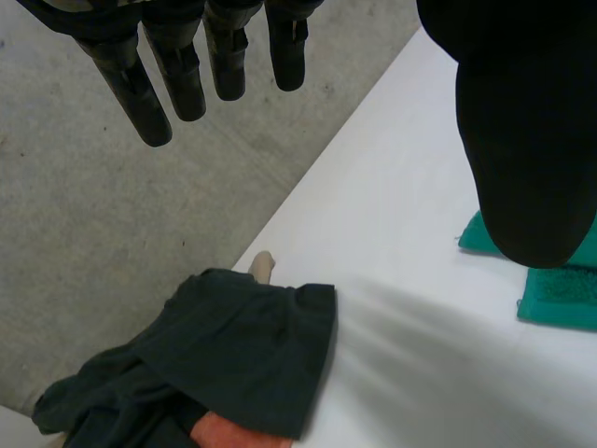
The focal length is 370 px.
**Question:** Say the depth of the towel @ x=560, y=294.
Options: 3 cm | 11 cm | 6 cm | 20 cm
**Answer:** 20 cm

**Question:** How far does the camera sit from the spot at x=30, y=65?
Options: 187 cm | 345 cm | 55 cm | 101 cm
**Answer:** 55 cm

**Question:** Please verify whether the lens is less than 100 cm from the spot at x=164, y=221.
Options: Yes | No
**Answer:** Yes

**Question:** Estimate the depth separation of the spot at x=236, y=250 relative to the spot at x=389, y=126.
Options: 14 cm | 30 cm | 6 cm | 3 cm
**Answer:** 14 cm

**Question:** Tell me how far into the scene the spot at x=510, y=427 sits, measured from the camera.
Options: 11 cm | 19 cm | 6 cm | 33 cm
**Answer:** 19 cm

